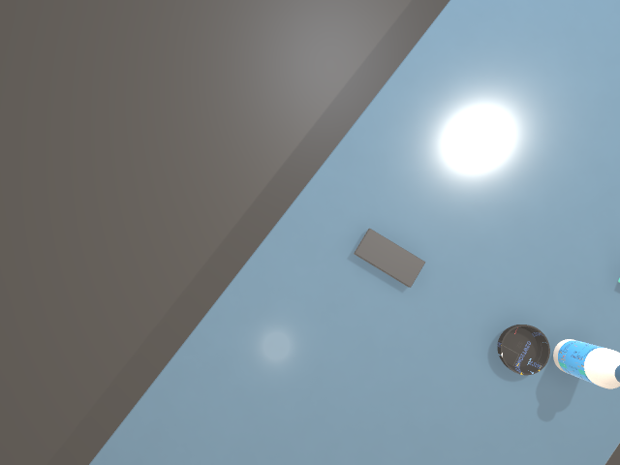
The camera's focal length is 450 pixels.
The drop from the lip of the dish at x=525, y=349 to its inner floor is 27 mm.
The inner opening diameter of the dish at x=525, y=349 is 82 mm.
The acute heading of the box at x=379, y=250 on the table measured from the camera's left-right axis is 31 degrees.
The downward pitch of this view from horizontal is 85 degrees.
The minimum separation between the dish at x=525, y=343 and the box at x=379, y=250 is 183 mm.
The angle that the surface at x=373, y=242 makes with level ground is 0 degrees.
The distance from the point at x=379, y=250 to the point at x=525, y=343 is 319 mm.
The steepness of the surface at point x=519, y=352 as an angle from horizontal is 0 degrees.
